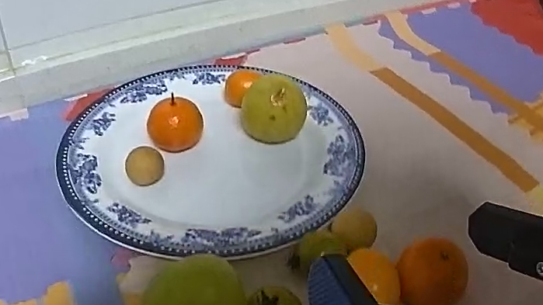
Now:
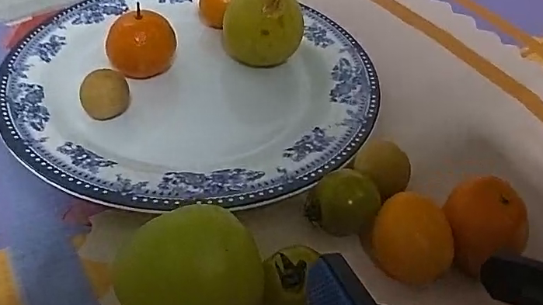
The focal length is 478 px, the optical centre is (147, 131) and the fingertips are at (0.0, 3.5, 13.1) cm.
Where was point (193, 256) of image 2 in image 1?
[198, 290]
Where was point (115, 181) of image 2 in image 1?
[149, 234]
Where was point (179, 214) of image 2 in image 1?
[192, 260]
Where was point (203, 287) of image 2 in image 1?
out of view
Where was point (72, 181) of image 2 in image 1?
[117, 234]
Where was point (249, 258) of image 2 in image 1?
[237, 294]
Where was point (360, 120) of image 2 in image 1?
[343, 190]
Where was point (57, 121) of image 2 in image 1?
[107, 186]
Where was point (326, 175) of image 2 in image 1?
[308, 234]
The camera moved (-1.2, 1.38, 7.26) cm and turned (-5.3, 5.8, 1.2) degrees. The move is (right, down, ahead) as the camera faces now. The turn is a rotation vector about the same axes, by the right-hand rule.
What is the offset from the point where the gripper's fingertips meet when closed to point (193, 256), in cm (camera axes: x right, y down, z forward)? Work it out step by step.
In image 1: (198, 290)
Lens distortion: small
Corrected for the turn = (198, 290) rotated by (5.3, -5.8, -1.2) degrees = (151, 241)
Parallax in x = 151 - 193 = -42 px
Pixels from centre = 151 - 147 = 4 px
Depth = (focal length · move right - pixels from centre · move ahead) / parallax = (478 · (-1.2) - 4 · 7.26) / (-42) = (-573.6 - 29.04) / (-42) = -602.64 / (-42) = 14.3 cm
Right of the camera = (x - centre x) · depth / focal length = (193 - 147) · 14.3 / 478 = 1.4 cm
Down from the camera = (y - centre y) · depth / focal length = (256 - 131) · 14.3 / 478 = 3.7 cm
From the fingertips = (right, down, depth) - fingertips = (1.4, 3.7, 14.3) - (0.0, 3.5, 13.1) = (1.4, 0.2, 1.2) cm
Between the fingers? maybe
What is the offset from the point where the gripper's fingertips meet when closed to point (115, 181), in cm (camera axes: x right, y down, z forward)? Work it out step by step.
In image 1: (149, 234)
Lens distortion: too large to triangulate
Depth by eye ≈ 20.8 cm
Right of the camera = (x - centre x) · depth / focal length = (115 - 147) · 20.8 / 478 = -1.4 cm
Down from the camera = (y - centre y) · depth / focal length = (181 - 131) · 20.8 / 478 = 2.2 cm
From the fingertips = (right, down, depth) - fingertips = (-1.4, 2.2, 20.8) - (0.0, 3.5, 13.1) = (-1.4, -1.3, 7.7) cm
Between the fingers? no
